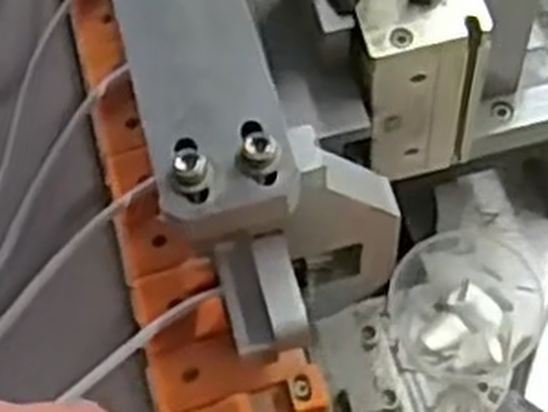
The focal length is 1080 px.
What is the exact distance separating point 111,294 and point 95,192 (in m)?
0.046

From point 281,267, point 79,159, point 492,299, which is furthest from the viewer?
point 492,299

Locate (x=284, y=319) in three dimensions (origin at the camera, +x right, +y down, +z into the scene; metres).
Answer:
(0.003, 0.034, 0.333)

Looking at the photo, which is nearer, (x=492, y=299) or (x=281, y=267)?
(x=281, y=267)

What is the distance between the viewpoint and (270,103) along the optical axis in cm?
32.0

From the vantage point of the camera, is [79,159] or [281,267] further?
[79,159]

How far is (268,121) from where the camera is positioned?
31.8 centimetres

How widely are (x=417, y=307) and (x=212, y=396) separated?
166mm

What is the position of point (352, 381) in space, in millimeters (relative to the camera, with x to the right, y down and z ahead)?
(31, 70, 439)

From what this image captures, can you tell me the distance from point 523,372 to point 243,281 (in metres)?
0.197

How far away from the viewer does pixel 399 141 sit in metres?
0.406

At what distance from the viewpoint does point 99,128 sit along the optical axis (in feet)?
1.372

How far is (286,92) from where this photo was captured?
0.375m

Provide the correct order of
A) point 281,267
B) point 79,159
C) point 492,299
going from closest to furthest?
point 281,267 → point 79,159 → point 492,299

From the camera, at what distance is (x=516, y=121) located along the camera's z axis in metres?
0.443

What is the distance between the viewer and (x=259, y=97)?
32.1 centimetres

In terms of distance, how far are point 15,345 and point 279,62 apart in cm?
13.4

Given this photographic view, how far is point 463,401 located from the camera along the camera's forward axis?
1.593ft

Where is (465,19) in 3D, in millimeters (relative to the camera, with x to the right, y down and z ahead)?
(63, -61, 353)

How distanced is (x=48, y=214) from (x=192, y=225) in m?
0.124

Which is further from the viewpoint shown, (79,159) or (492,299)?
(492,299)

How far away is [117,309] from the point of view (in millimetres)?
397

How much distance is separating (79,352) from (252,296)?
0.081 m
